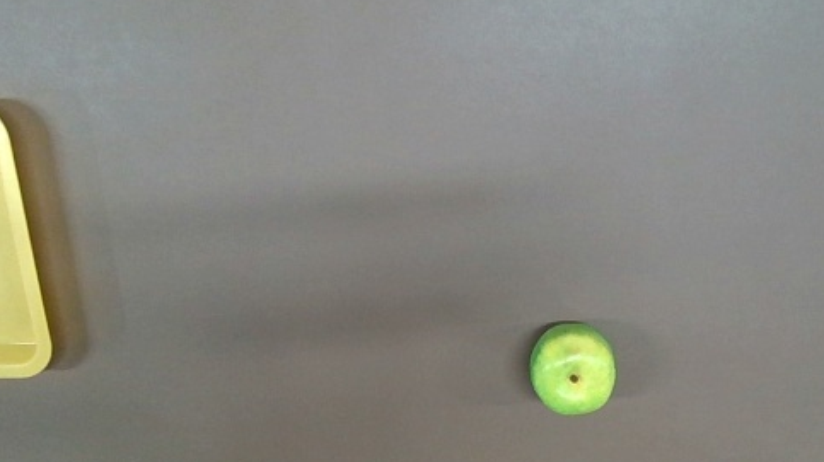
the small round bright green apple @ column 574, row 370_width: 3 in
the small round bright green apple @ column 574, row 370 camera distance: 23 in
